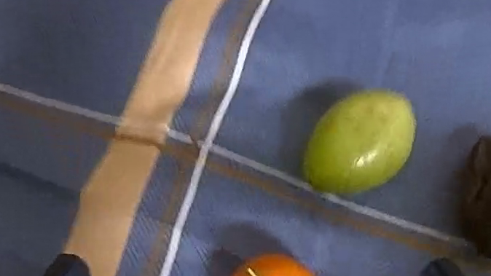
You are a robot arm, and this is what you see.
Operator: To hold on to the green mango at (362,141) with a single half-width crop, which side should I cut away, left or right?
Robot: left
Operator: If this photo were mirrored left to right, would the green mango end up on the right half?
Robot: no
